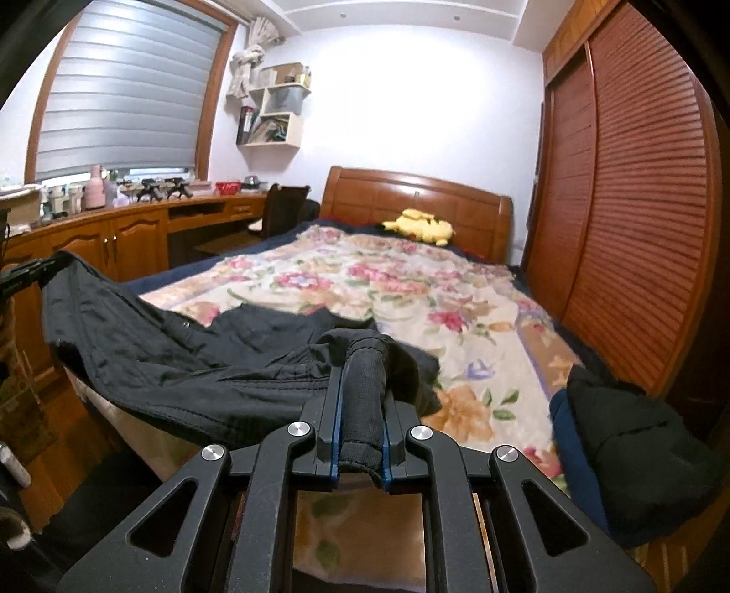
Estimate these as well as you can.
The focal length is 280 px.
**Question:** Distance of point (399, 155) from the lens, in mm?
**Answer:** 1925 mm or so.

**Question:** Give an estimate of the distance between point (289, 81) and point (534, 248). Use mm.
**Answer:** It's about 2278 mm.

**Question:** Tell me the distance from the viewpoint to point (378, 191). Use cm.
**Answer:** Roughly 199.3 cm from the viewpoint.

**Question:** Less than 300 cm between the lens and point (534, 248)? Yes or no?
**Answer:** yes

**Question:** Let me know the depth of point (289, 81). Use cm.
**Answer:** I'd say 177.8 cm.

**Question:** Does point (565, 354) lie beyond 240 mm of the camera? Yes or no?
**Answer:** yes

